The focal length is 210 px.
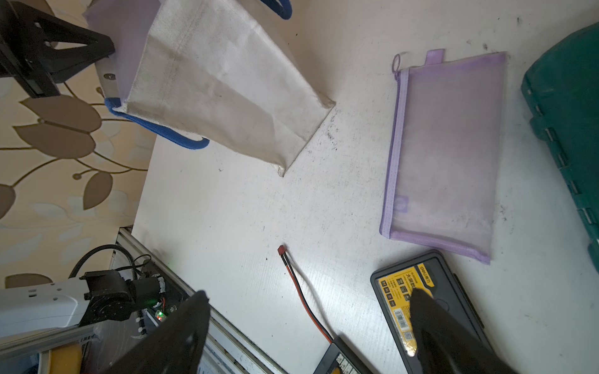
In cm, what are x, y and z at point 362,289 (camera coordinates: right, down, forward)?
(8.8, 13.3, 29.5)

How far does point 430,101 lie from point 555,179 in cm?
14.8

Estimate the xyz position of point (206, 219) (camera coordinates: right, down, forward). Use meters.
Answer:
(-0.213, 0.068, 0.489)

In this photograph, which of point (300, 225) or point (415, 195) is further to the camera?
point (300, 225)

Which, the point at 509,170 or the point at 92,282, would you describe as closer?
the point at 509,170

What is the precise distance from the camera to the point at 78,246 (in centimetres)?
66.8

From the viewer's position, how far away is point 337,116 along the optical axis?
0.347 metres

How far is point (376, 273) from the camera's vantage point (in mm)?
268

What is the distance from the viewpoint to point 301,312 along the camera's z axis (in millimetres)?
338

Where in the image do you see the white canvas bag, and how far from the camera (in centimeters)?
[227, 83], 25.8 centimeters

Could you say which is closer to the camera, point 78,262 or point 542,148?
point 542,148

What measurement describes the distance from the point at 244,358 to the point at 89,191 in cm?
66.4

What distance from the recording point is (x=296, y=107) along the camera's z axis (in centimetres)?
34.0

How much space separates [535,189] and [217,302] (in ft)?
1.692

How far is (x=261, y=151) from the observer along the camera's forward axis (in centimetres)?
34.1

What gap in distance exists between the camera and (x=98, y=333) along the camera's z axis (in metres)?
0.684

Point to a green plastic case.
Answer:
(566, 129)

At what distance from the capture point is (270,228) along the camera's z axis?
391 mm

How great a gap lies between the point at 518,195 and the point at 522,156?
4.0cm
